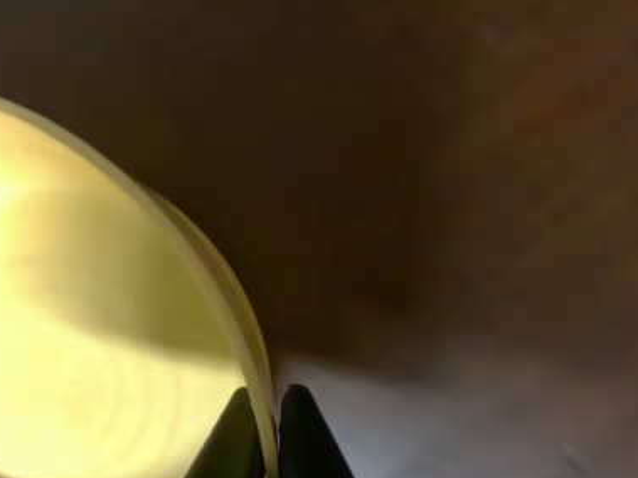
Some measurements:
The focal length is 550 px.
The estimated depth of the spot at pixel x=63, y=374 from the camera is 12.2 cm.
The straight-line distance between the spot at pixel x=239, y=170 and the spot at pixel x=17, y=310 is 6.2 cm.
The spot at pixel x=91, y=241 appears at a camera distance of 11.7 cm.
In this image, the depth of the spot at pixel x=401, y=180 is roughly 11.4 cm.
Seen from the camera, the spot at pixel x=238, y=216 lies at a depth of 11.7 cm.
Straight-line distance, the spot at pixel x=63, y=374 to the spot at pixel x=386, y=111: 9.3 cm.
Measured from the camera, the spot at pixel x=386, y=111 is 11.3 cm away.
